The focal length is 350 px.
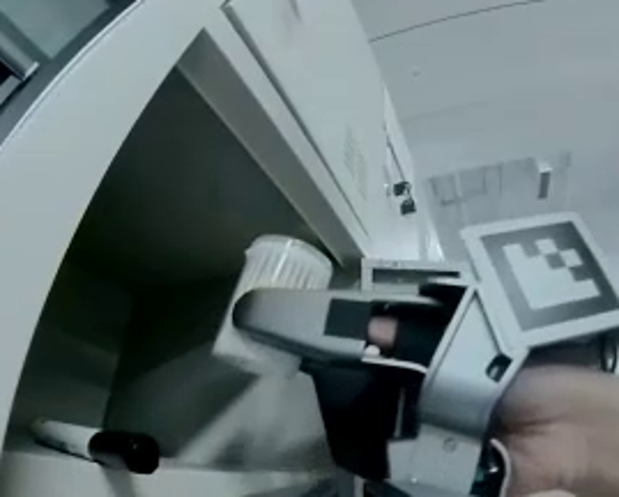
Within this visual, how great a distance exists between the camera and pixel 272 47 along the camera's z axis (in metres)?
0.242

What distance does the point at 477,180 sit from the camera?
3.698 m

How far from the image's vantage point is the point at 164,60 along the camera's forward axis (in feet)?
0.486

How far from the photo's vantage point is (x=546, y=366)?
0.118 m

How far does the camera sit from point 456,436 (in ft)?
0.368

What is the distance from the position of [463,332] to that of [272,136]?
0.179 meters

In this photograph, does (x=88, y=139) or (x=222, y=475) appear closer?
(x=88, y=139)

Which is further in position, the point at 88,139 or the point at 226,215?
the point at 226,215

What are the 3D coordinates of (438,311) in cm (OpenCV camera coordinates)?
(5.6, 2.6, 14.2)

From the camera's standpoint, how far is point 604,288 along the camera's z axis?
11.6 centimetres

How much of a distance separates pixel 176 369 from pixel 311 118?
341 millimetres

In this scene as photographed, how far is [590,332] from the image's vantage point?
0.107 m

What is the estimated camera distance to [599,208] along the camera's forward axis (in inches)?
127.77

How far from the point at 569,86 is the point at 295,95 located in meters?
2.000

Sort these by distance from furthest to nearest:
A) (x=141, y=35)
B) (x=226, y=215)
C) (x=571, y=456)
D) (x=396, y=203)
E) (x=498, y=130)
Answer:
(x=498, y=130), (x=396, y=203), (x=226, y=215), (x=141, y=35), (x=571, y=456)

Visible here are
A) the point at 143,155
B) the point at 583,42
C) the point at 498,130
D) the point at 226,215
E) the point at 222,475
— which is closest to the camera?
the point at 222,475

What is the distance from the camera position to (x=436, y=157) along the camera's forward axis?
197.7 centimetres

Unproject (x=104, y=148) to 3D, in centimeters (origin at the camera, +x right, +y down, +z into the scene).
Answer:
(-7.1, -3.6, 11.5)

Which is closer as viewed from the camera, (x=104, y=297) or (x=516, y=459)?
(x=516, y=459)

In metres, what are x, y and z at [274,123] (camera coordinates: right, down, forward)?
(-0.023, -0.084, 0.232)

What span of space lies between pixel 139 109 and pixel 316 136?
0.173 m

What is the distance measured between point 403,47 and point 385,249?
1594mm

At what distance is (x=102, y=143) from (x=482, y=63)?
194.2 cm
